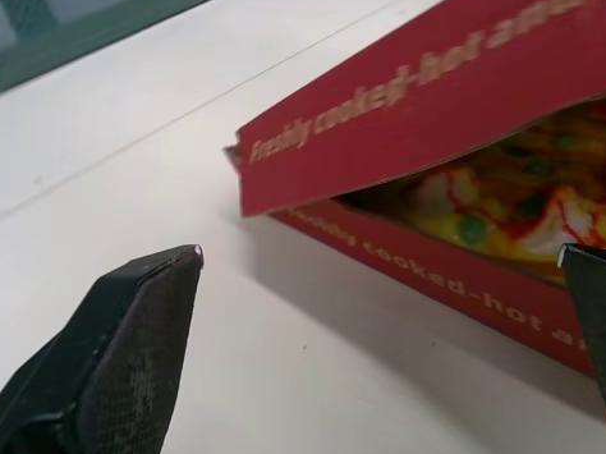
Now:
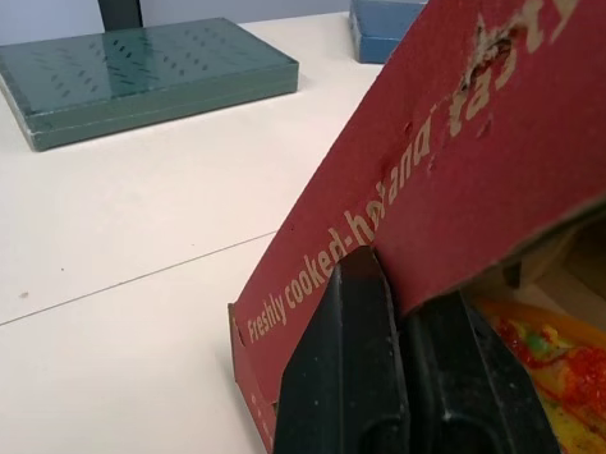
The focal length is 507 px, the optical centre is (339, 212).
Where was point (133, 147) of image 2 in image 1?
[85, 70]
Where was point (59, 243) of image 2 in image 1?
[51, 143]
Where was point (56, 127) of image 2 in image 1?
[8, 65]
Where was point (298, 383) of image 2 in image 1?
on the gripper
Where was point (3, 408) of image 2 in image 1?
[58, 242]
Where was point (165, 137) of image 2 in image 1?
[112, 57]
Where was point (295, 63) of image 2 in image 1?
out of view
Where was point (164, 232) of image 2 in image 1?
[142, 112]
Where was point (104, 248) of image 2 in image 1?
[93, 135]
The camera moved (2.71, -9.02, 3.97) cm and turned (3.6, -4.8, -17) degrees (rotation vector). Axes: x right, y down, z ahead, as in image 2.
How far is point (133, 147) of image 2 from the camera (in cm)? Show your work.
Match in image 1: (85, 70)
Lens distortion: small
Without the rotation = (85, 70) rotated by (-3.6, 4.8, 17) degrees = (184, 49)
Shift in y = 49 - 147 = -98 px
Pixels from centre = 49 - 212 = -163 px
Depth = (focal length * move down - pixels from centre * move ahead) / shift = (507 * (-9.02) - (-163) * 3.97) / (-98) = (-4573.14 - (-647.11)) / (-98) = -3926.03 / (-98) = 40.1 cm
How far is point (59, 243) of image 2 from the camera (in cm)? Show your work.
Match in image 1: (51, 143)
Lens distortion: small
Without the rotation = (51, 143) rotated by (-3.6, 4.8, 17) degrees = (133, 106)
Shift in y = 106 - 243 = -137 px
Pixels from centre = 106 - 212 = -106 px
Depth = (focal length * move down - pixels from centre * move ahead) / shift = (507 * (-9.02) - (-106) * 3.97) / (-137) = (-4573.14 - (-420.82)) / (-137) = -4152.32 / (-137) = 30.3 cm
